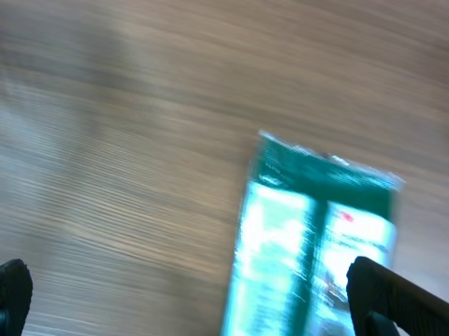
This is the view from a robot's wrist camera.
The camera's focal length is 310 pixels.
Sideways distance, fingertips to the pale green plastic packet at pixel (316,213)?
Right by 107 millimetres
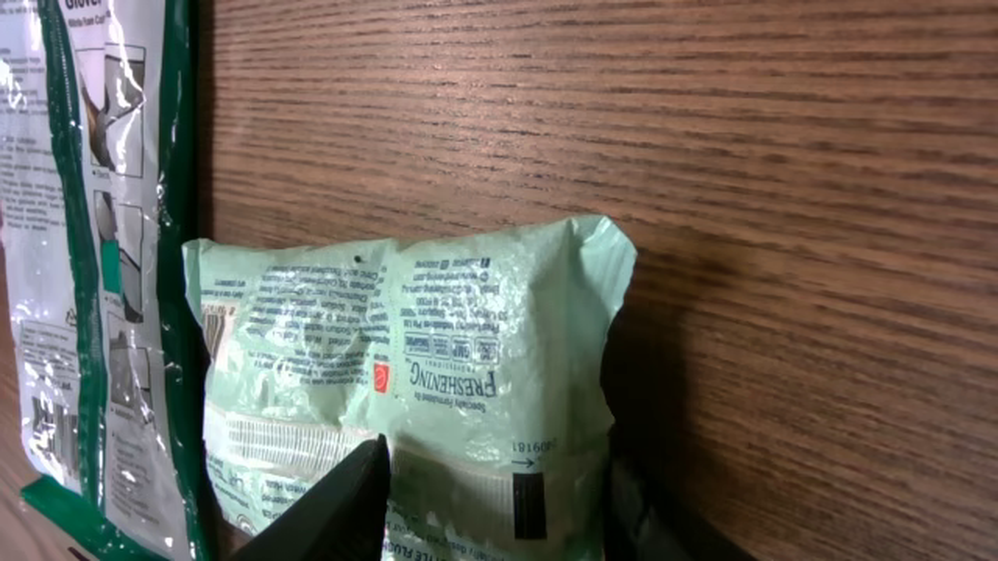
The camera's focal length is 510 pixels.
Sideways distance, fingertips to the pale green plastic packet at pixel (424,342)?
Left by 12 millimetres
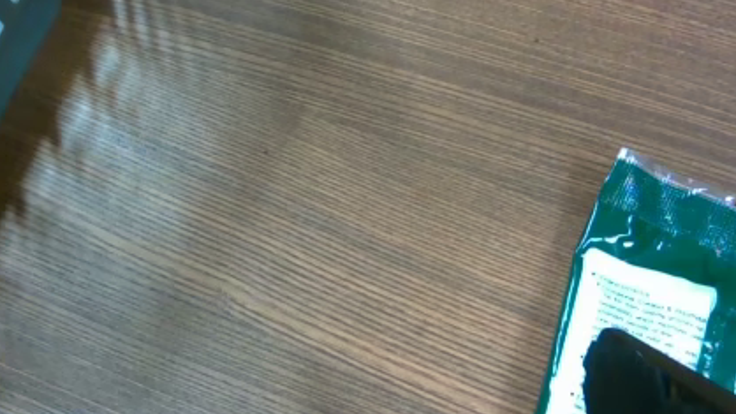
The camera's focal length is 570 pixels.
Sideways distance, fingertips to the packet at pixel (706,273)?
Right by 173 millimetres
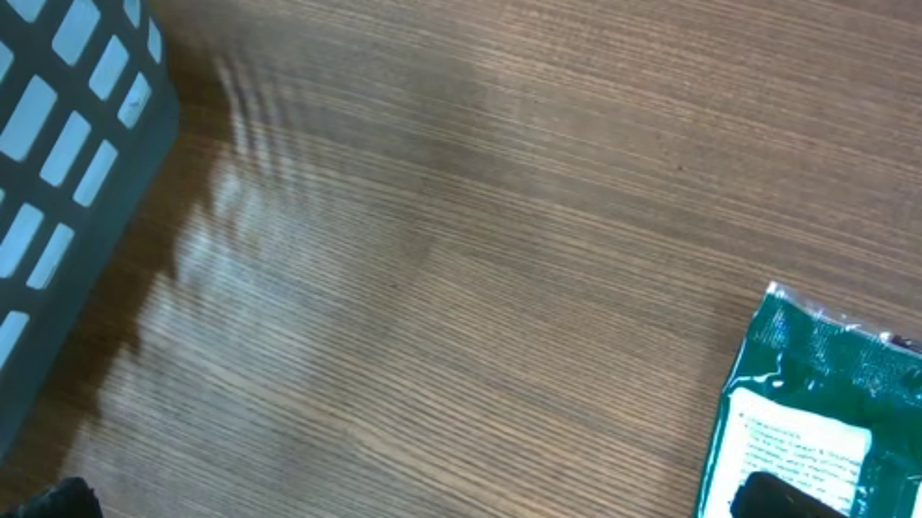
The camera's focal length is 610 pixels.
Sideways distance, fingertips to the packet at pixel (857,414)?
Right by 172 millimetres
